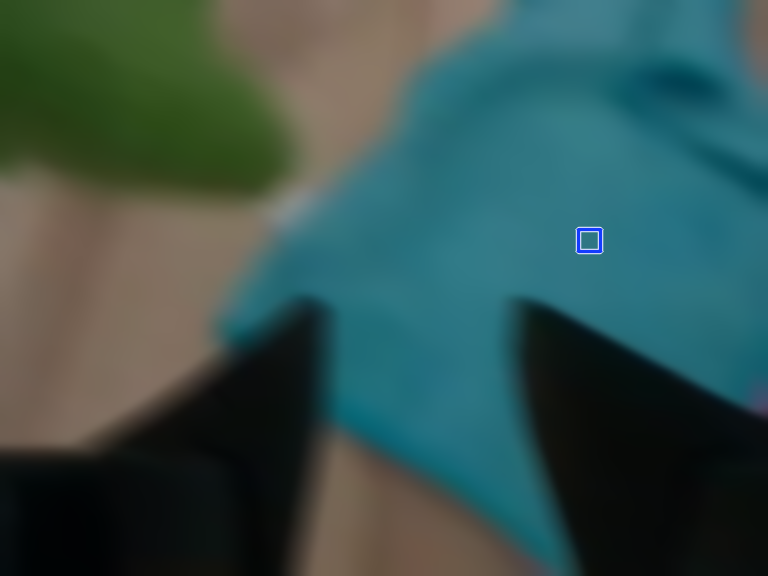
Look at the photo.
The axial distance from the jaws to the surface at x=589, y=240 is 11.5 cm.
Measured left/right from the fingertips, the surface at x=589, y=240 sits 6.5 cm right.
